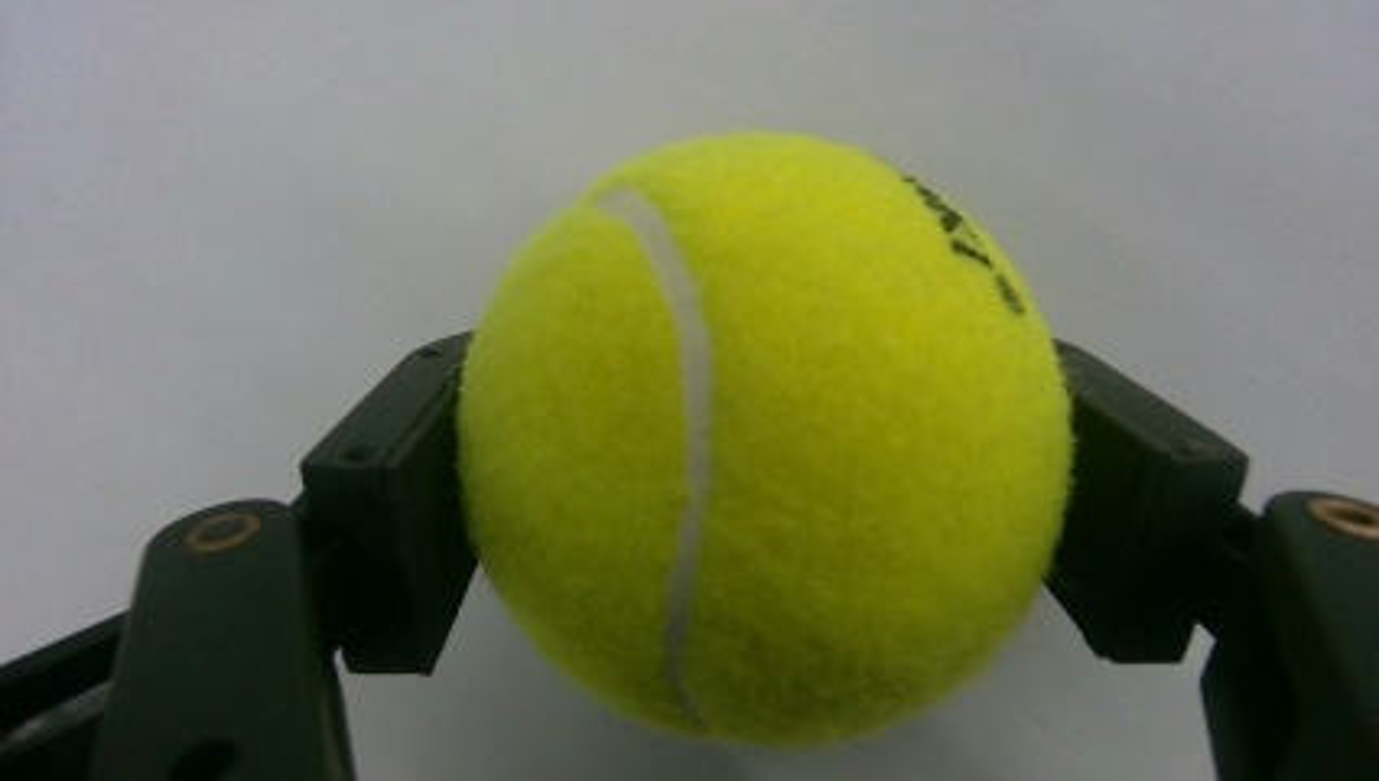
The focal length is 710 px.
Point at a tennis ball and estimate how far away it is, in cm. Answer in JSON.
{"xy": [769, 440], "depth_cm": 6.3}
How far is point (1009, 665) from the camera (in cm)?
11.5
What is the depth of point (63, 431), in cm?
12.1
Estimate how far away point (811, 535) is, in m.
0.063
